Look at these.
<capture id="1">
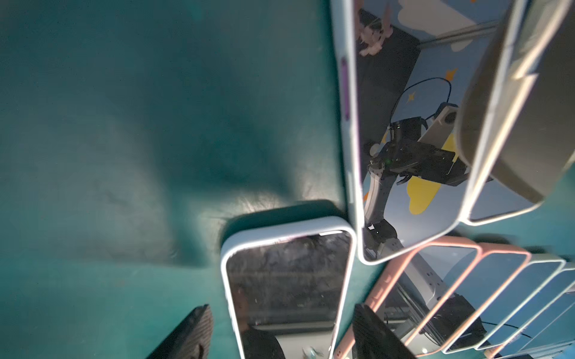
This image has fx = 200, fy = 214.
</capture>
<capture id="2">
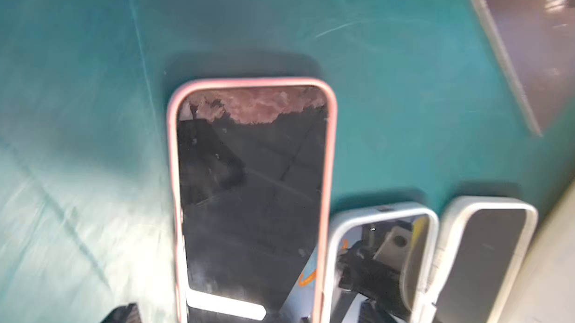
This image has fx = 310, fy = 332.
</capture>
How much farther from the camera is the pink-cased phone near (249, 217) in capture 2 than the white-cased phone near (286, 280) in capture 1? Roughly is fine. 35mm.
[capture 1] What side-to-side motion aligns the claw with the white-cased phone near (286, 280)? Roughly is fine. Right: 2mm.
